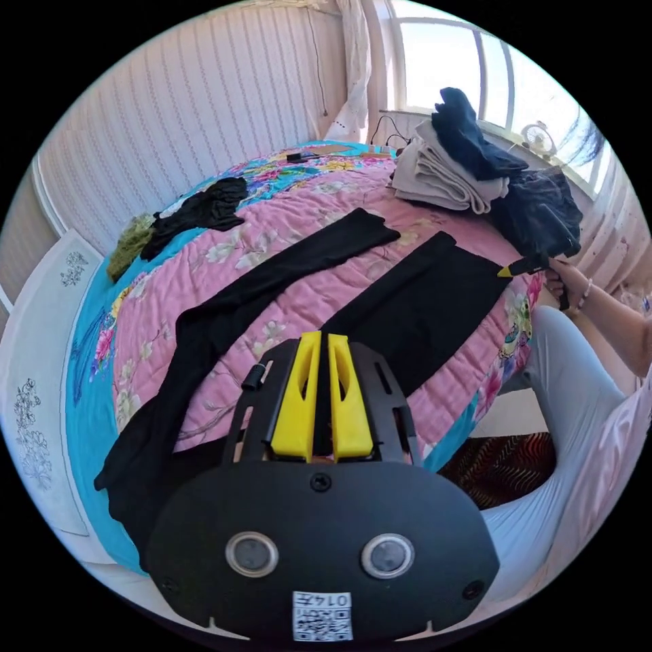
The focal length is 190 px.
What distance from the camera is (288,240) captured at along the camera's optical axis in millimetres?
477

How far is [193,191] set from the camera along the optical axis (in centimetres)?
102.2

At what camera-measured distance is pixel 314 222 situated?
502 mm

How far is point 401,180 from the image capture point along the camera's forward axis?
0.481 m

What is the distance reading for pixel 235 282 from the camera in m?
0.392

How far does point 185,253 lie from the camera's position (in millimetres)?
534

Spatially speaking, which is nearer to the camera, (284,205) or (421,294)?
(421,294)

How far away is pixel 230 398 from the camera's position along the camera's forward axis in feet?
0.909

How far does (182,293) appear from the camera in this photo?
16.57 inches

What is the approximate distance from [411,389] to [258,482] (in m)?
0.265

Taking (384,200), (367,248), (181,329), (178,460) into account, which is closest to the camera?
(178,460)

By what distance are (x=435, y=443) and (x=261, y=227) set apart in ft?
2.211

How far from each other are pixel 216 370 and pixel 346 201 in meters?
0.614

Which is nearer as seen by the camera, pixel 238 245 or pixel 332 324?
pixel 332 324

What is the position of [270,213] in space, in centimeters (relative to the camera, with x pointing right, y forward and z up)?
(-19.2, 54.3, 38.9)

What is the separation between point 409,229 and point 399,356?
36.4 cm

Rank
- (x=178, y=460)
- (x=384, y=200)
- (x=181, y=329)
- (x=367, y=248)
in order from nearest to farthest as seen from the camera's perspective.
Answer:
(x=178, y=460)
(x=181, y=329)
(x=367, y=248)
(x=384, y=200)

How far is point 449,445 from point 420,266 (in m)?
0.351

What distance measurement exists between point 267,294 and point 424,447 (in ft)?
1.284

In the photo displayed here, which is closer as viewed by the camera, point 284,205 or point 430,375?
point 430,375

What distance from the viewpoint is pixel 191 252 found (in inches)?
20.64

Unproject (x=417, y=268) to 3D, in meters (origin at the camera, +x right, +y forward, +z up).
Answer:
(0.185, 0.363, 0.133)

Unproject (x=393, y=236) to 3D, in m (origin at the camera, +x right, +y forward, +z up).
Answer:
(0.160, 0.424, 0.238)
